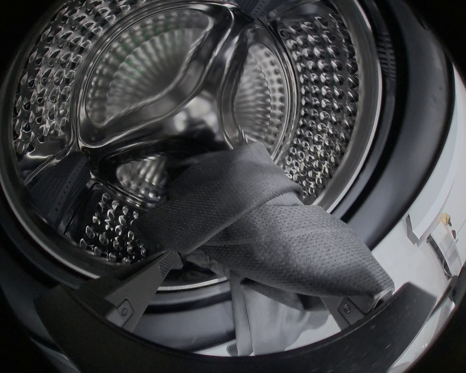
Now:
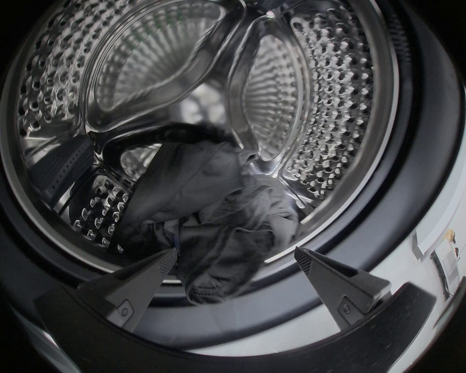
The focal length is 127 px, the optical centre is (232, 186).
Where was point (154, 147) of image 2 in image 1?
[149, 160]
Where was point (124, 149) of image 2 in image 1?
[119, 163]
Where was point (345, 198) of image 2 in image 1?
[334, 197]
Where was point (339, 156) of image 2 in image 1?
[328, 156]
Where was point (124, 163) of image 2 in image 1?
[120, 176]
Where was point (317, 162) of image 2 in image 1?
[307, 162]
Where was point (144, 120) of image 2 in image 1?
[138, 133]
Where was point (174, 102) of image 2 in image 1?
[168, 115]
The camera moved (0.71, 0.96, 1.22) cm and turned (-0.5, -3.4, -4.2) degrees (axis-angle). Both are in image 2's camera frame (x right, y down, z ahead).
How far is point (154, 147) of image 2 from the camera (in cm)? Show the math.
Match in image 1: (149, 160)
Lens distortion: too large to triangulate
Estimated depth: about 22.3 cm
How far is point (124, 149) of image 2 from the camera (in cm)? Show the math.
Match in image 1: (119, 163)
Lens distortion: too large to triangulate
Estimated depth: about 20.9 cm
